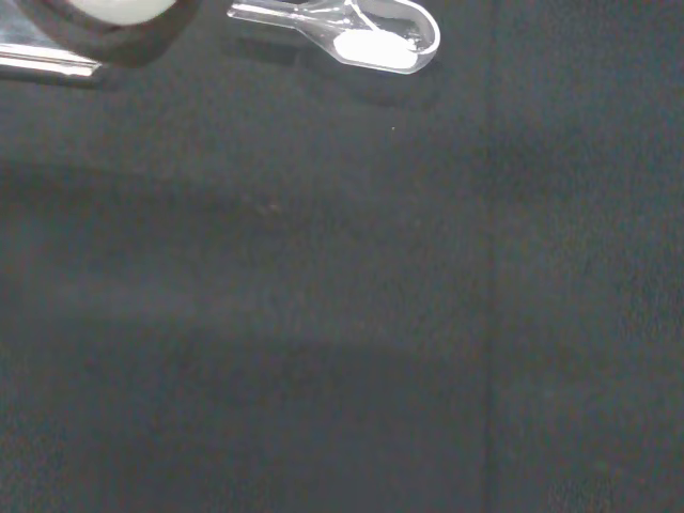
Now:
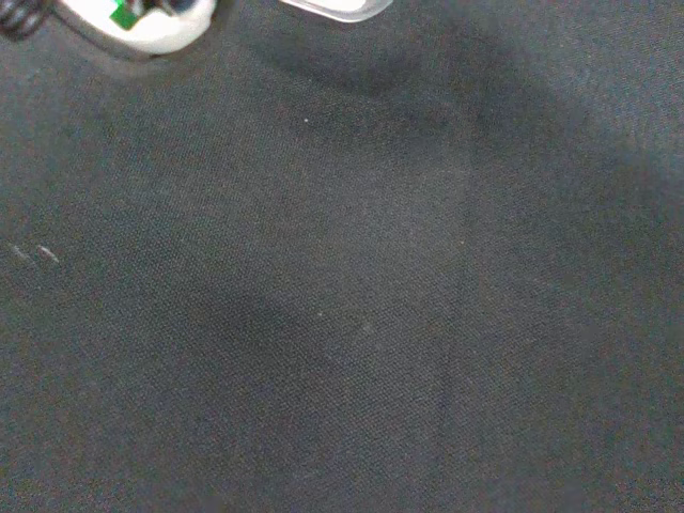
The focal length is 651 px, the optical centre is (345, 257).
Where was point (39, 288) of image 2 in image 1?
[273, 226]
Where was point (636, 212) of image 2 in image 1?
[590, 154]
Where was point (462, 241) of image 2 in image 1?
[490, 180]
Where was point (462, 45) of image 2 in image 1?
[474, 77]
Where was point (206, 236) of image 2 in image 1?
[351, 193]
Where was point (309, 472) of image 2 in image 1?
[425, 299]
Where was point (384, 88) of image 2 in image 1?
[433, 106]
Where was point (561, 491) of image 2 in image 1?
[564, 298]
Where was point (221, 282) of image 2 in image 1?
[363, 215]
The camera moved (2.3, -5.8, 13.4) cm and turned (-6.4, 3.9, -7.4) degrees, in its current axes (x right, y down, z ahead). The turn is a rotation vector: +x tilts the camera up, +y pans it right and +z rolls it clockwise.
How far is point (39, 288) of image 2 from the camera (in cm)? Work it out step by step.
Match in image 1: (273, 226)
Lens distortion: small
Without the rotation = (273, 226) rotated by (6.4, -3.9, 7.4) degrees = (236, 140)
Disparity in x = 236 − 39 = 197 px
Pixels from centre = 236 − 345 = -109 px
Depth = (focal length × move right − pixels from centre × move ahead) ÷ disparity = (651 × 2.3 − (-109) × 13.4) ÷ 197 = (1497.3 − (-1460.6)) ÷ 197 = 2957.9 ÷ 197 = 15.0 cm
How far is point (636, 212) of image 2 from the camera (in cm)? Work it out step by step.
Match in image 1: (590, 154)
Lens distortion: small
Without the rotation = (590, 154) rotated by (6.4, -3.9, 7.4) degrees = (561, 111)
Disparity in y = 111 − 212 = -101 px
Pixels from centre = 111 − 257 = -146 px
Depth = (focal length × move down − pixels from centre × move ahead) ÷ disparity = (651 × (-5.8) − (-146) × 13.4) ÷ (-101) = (-3775.8 − (-1956.4)) ÷ (-101) = -1819.4 ÷ (-101) = 18.0 cm
